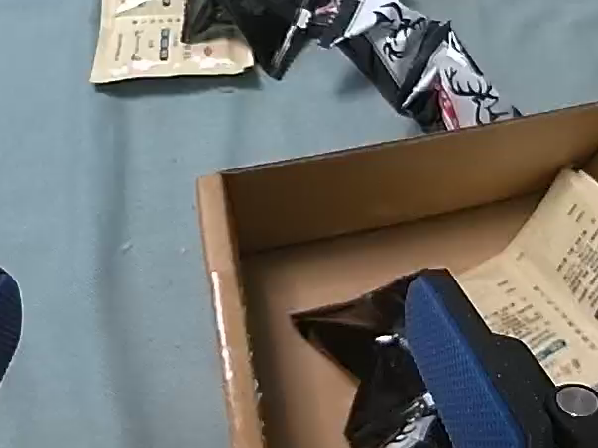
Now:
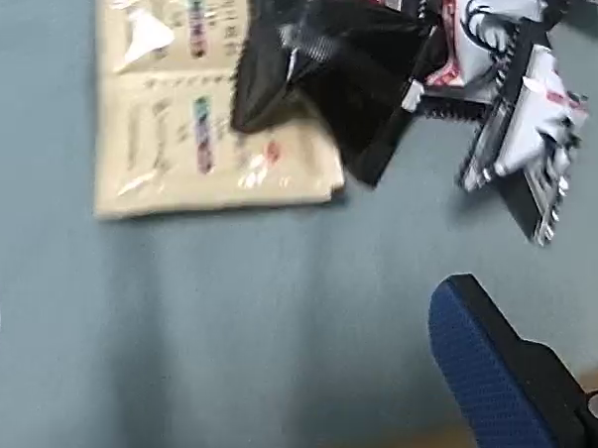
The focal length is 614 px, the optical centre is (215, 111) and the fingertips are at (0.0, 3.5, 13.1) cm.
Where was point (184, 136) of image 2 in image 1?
[151, 45]
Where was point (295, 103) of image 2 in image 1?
[226, 29]
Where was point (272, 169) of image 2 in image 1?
[207, 60]
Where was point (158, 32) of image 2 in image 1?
out of view
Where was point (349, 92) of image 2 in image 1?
[257, 6]
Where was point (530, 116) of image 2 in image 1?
[368, 3]
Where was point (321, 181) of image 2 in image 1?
[239, 66]
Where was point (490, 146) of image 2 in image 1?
[342, 24]
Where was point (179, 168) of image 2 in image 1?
[147, 60]
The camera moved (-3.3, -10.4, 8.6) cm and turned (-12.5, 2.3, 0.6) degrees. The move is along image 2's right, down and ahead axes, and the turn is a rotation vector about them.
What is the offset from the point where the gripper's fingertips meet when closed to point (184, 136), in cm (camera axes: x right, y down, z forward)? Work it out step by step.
In image 1: (151, 45)
Lens distortion: small
Without the rotation = (151, 45) rotated by (12.5, -2.3, -0.6) degrees = (121, -96)
Parallax in y = -96 − 136 = -232 px
Pixels from centre = -96 − 111 = -207 px
Depth = (focal length × move down − pixels from centre × move ahead) ÷ parallax = (614 × (-10.4) − (-207) × 8.6) ÷ (-232) = (-6385.6 − (-1780.2)) ÷ (-232) = -4605.4 ÷ (-232) = 19.9 cm
Right of the camera = (x − centre x) × depth ÷ focal length = (184 − 215) × 19.9 ÷ 614 = -1.0 cm
Down from the camera = (y − centre y) × depth ÷ focal length = (136 − 111) × 19.9 ÷ 614 = 0.8 cm
From the fingertips = (right, down, depth) − fingertips = (-1.0, 0.8, 19.9) − (0.0, 3.5, 13.1) = (-1.0, -2.7, 6.8) cm
If I closed now, would that point be between the fingertips? no
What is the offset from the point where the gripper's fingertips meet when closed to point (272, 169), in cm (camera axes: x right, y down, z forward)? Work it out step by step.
In image 1: (207, 60)
Lens distortion: small
Without the rotation = (207, 60) rotated by (12.5, -2.3, -0.6) degrees = (180, -80)
Parallax in y = -80 − 169 = -249 px
Pixels from centre = -80 − 111 = -191 px
Depth = (focal length × move down − pixels from centre × move ahead) ÷ parallax = (614 × (-10.4) − (-191) × 8.6) ÷ (-249) = (-6385.6 − (-1642.6)) ÷ (-249) = -4743 ÷ (-249) = 19.0 cm
Right of the camera = (x − centre x) × depth ÷ focal length = (272 − 215) × 19.0 ÷ 614 = 1.8 cm
Down from the camera = (y − centre y) × depth ÷ focal length = (169 − 111) × 19.0 ÷ 614 = 1.8 cm
From the fingertips = (right, down, depth) − fingertips = (1.8, 1.8, 19.0) − (0.0, 3.5, 13.1) = (1.8, -1.7, 5.9) cm
If I closed now, would that point be between the fingertips? no
